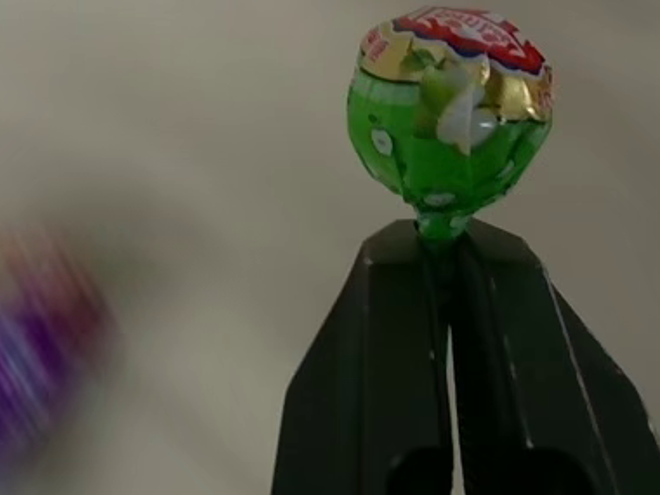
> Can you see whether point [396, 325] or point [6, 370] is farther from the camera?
point [6, 370]
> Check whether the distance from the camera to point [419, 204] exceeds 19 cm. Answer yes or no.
no
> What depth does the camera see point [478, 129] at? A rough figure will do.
8 cm
